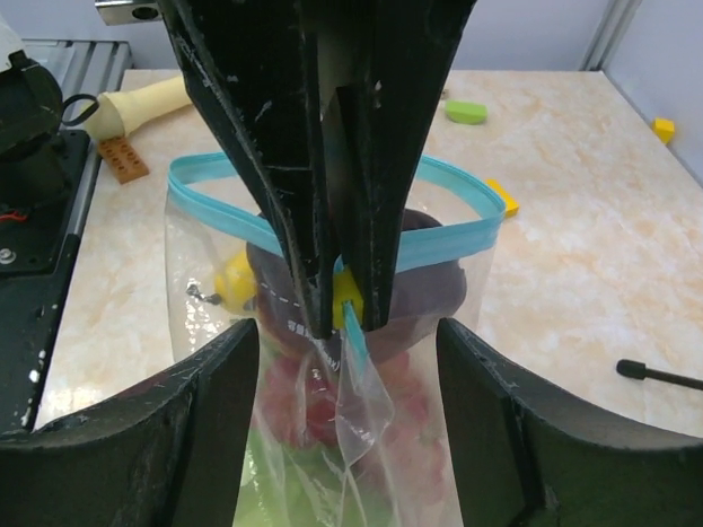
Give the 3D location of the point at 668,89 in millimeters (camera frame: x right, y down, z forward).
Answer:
(450, -247, 677)

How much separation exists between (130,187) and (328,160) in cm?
45.1

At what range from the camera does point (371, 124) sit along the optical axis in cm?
9.0

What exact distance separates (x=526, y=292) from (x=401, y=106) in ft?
1.350

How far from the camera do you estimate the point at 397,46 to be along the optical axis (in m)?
0.081

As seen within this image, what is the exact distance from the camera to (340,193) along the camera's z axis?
4.60 inches

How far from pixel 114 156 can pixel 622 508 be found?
1.867ft

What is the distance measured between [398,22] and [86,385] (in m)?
0.384

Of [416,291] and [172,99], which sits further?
[172,99]

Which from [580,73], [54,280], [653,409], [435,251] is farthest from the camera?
[580,73]

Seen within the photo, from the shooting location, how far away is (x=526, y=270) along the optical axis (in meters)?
0.482

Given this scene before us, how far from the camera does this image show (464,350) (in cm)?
11.5

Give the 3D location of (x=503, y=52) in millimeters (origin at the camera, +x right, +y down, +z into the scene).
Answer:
(246, -340, 779)

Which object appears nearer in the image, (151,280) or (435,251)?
(435,251)

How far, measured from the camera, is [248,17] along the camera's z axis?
2.81 inches

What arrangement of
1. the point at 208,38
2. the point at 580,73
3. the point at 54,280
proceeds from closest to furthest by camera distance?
the point at 208,38, the point at 54,280, the point at 580,73

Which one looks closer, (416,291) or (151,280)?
(416,291)

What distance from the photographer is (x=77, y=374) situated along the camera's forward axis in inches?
14.85

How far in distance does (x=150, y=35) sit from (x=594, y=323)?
2.206 feet

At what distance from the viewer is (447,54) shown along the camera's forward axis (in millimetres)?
84

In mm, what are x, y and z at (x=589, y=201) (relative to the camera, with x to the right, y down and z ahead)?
(276, -72, 558)

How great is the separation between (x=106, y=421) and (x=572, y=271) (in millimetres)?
487

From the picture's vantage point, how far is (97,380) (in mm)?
375
